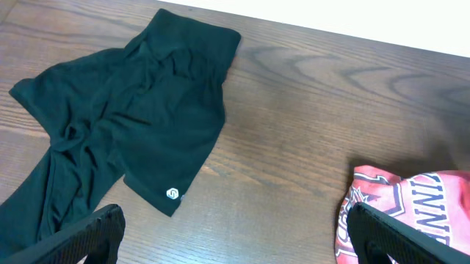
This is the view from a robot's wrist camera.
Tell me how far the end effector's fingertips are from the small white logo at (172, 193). The small white logo at (172, 193) is 313 millimeters away.
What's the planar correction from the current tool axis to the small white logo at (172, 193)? Aligning the claw with the small white logo at (172, 193) in the gripper frame takes 104 millimeters to the left and 185 millimeters down.
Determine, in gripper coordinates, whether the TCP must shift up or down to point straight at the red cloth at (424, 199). For pointing at the red cloth at (424, 199), the required vertical shift in the gripper's own frame is down.
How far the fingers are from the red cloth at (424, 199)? 358 millimeters, roughly.
